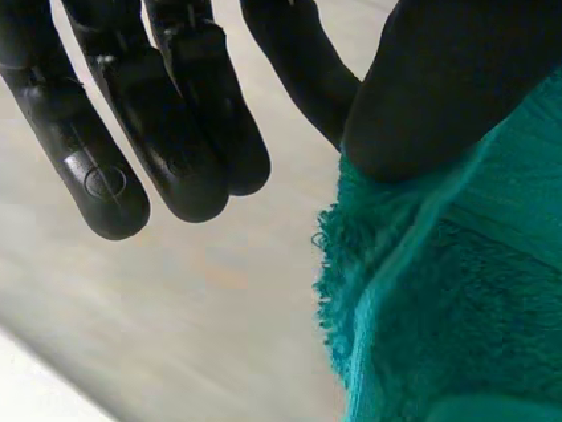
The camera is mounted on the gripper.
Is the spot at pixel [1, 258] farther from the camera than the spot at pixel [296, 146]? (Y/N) Y
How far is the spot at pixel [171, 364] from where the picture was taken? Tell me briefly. Maybe 0.603m.
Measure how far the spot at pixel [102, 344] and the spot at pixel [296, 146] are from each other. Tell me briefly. Estimated: 0.341m.
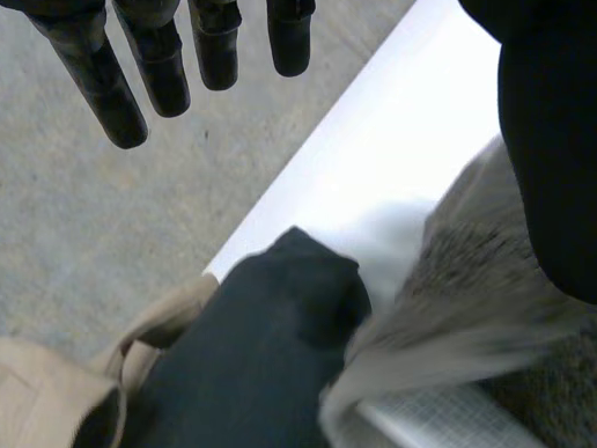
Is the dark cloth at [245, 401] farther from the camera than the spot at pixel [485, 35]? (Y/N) N
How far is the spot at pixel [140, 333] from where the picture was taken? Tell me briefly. Maybe 0.280m.
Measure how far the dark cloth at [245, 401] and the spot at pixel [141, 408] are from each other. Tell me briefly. Estimated: 0.076m.
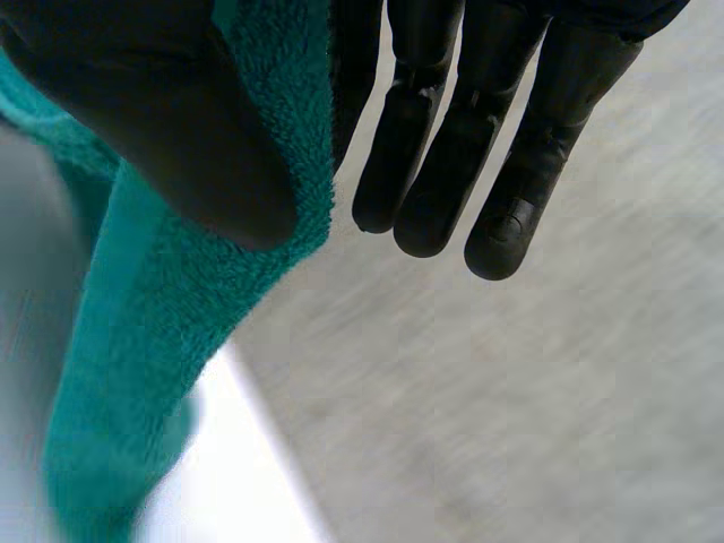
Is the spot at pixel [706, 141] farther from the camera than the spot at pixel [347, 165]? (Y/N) N
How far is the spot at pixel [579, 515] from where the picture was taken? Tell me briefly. Maybe 0.456m.
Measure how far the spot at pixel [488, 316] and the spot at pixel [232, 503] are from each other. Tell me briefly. Estimated: 0.355m.
